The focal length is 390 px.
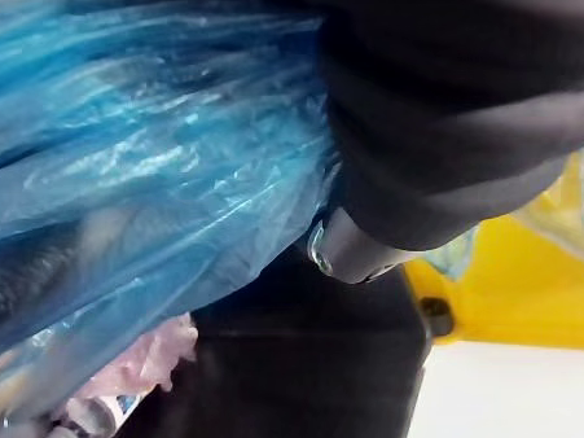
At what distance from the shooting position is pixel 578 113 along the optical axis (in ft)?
0.218

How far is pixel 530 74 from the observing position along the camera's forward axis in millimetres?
57

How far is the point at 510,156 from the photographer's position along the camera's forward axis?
0.225ft

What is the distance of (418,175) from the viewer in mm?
74

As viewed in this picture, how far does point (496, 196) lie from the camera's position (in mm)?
78

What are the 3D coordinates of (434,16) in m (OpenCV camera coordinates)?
(0.020, -0.029, 0.055)

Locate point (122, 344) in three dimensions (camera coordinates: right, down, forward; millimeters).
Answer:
(-48, 35, 113)

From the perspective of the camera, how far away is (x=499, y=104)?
2.40 inches

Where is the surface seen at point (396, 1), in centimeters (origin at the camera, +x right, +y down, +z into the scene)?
(1.6, -3.2, 5.7)

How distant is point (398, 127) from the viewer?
0.068 meters

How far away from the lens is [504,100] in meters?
0.061

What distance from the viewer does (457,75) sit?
0.194 feet
